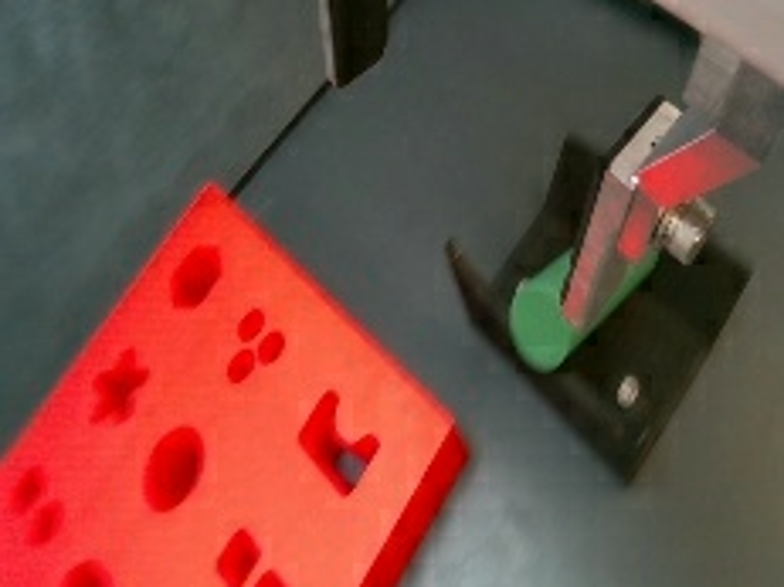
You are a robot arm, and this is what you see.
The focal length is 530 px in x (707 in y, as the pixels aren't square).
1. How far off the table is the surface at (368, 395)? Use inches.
Its height is 2.0 inches.
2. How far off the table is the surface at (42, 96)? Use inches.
Its height is 4.0 inches.
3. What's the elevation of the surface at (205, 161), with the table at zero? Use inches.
Its height is 1.1 inches.
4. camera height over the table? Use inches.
It's 12.4 inches up.
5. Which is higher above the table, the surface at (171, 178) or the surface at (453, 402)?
The surface at (171, 178) is higher.
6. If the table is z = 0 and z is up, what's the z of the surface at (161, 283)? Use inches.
Its height is 2.0 inches.
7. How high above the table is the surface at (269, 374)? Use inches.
It's 2.0 inches up.
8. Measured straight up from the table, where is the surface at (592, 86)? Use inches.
Its height is 0.0 inches.
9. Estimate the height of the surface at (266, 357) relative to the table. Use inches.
It's 1.7 inches up.
